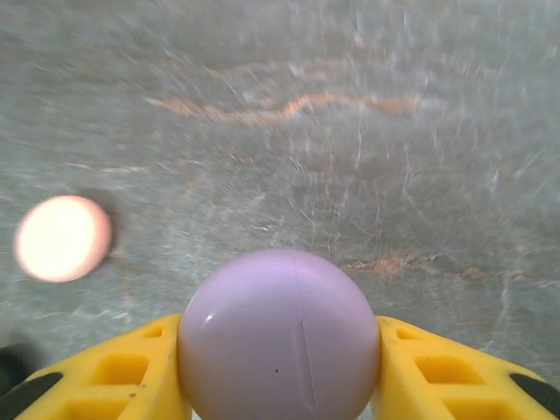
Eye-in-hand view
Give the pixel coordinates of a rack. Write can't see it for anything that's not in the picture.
can't see it

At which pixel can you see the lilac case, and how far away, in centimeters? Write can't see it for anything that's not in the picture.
278,306, 7.4 cm

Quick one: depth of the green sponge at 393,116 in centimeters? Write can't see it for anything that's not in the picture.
can't see it

